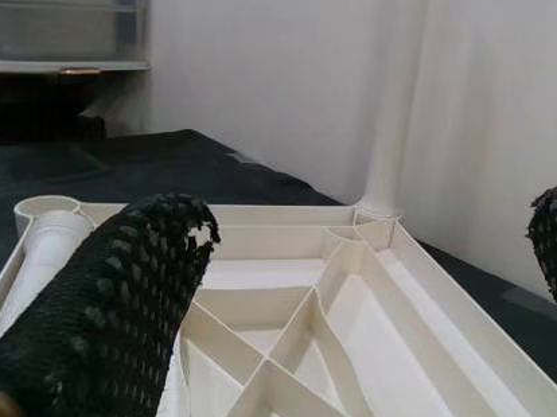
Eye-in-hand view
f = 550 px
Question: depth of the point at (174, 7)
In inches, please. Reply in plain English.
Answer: The depth of the point at (174, 7) is 37.0 inches.

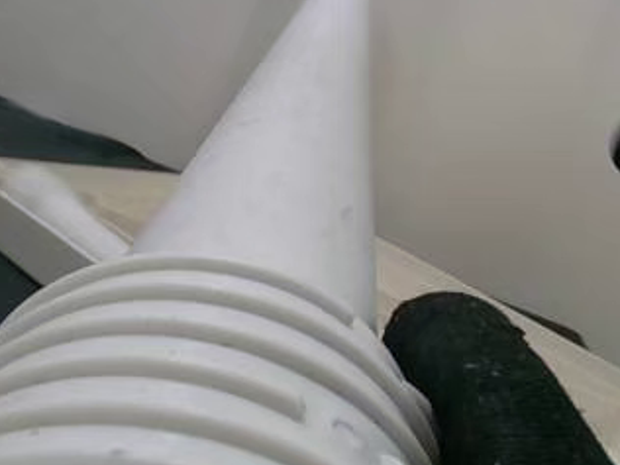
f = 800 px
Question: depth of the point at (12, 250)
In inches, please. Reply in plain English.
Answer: The depth of the point at (12, 250) is 19.4 inches.

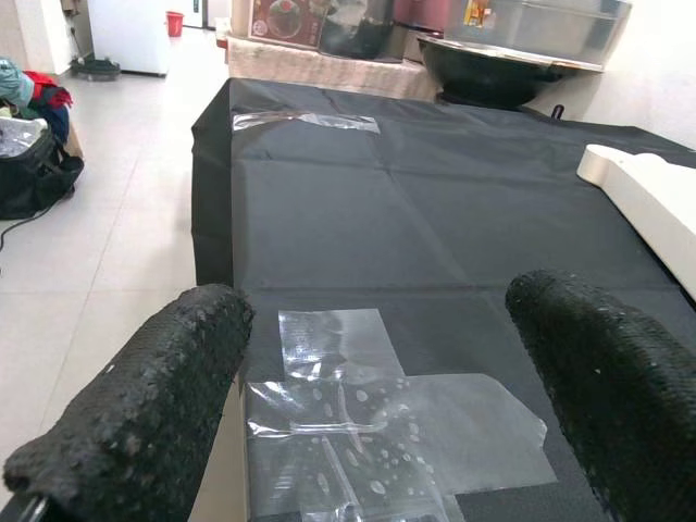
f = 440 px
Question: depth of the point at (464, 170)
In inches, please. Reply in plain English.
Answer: The depth of the point at (464, 170) is 18.6 inches.

